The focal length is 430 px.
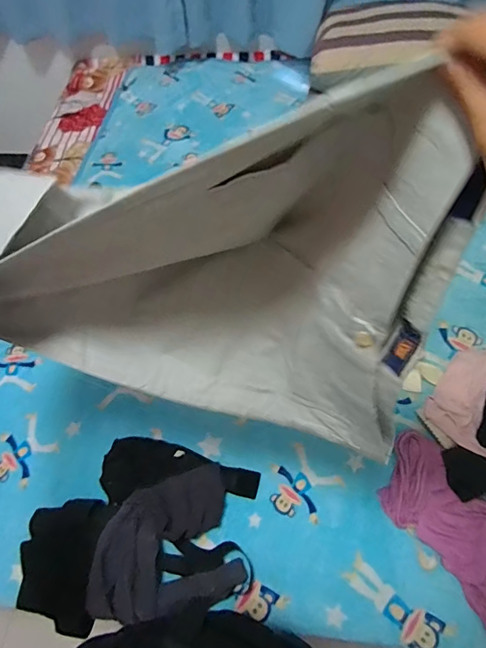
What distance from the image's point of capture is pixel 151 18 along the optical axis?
1.667 metres

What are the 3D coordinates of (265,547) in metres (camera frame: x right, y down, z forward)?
(0.044, 0.452, 0.874)

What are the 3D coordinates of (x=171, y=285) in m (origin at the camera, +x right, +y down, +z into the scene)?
(-0.096, -0.052, 0.585)

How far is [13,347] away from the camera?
3.686 feet

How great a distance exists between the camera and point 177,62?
1.832 metres

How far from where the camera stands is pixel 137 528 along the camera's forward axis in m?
0.849

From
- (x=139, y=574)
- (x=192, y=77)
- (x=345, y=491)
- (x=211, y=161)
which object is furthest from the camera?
(x=192, y=77)

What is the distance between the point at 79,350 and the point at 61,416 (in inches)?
20.92

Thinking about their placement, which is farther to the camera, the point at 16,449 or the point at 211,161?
the point at 16,449

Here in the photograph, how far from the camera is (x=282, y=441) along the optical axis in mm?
954

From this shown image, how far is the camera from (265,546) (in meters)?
0.875

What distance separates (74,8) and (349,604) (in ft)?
7.262

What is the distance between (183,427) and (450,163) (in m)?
0.852

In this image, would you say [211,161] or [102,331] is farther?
[102,331]

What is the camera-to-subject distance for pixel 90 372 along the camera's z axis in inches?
22.40

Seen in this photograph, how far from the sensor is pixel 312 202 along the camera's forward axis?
43.7 centimetres

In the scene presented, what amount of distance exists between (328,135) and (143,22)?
70.72 inches

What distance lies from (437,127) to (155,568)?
865 millimetres

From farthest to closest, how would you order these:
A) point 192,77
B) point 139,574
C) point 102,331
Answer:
1. point 192,77
2. point 139,574
3. point 102,331

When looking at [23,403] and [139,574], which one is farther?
[23,403]

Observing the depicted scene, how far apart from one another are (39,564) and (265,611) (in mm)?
450

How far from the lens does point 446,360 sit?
3.455ft

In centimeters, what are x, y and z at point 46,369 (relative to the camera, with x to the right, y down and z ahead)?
(-50.0, 11.4, 109.8)
